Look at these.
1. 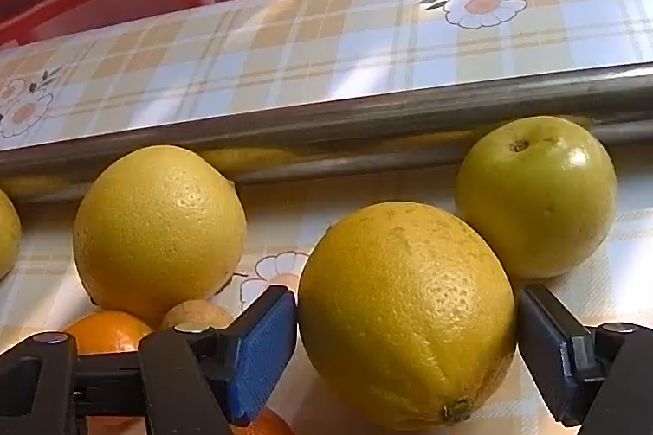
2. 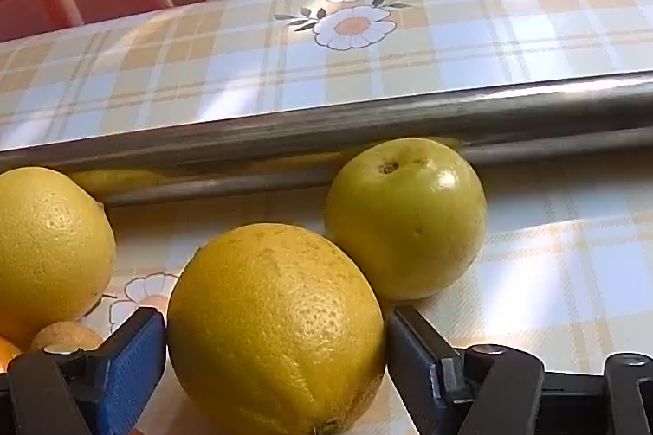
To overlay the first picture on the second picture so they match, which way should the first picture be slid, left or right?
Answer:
left
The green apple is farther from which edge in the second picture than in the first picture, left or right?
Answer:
right
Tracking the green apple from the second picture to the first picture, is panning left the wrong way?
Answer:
yes
